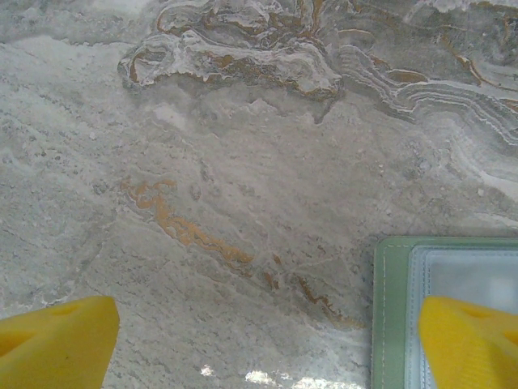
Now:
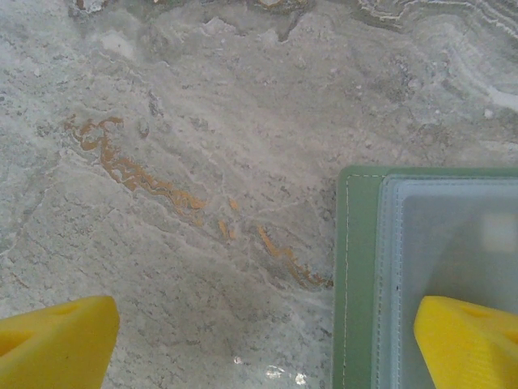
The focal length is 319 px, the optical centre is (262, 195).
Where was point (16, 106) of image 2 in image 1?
[72, 165]
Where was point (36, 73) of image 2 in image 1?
[92, 136]
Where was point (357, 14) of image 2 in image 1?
[379, 105]
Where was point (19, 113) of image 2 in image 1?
[75, 172]
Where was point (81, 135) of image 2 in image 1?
[136, 195]
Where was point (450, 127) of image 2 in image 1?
[452, 201]
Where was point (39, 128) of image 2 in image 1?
[95, 186]
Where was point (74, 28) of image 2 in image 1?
[128, 98]
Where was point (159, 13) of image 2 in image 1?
[209, 91]
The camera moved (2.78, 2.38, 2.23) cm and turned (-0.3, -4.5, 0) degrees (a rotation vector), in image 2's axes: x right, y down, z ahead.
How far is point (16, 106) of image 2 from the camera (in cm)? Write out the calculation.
In image 1: (72, 165)
Lens distortion: small
Without the rotation = (72, 165) rotated by (0.3, 4.5, 0) degrees = (104, 165)
Shift in x = 104 - 16 = 88 px
Pixels from centre = 104 - 262 = -158 px
Depth = (focal length × move right - pixels from centre × move ahead) / shift = (319 × 2.78 - (-158) × 2.23) / 88 = (886.82 - (-352.34)) / 88 = 1239.16 / 88 = 14.1 cm
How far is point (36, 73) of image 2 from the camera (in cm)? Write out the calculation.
In image 1: (92, 136)
Lens distortion: small
Without the rotation = (92, 136) rotated by (0.3, 4.5, 0) degrees = (123, 137)
Shift in x = 123 - 36 = 87 px
Pixels from centre = 123 - 262 = -139 px
Depth = (focal length × move right - pixels from centre × move ahead) / shift = (319 × 2.78 - (-139) × 2.23) / 87 = (886.82 - (-309.97)) / 87 = 1196.79 / 87 = 13.8 cm
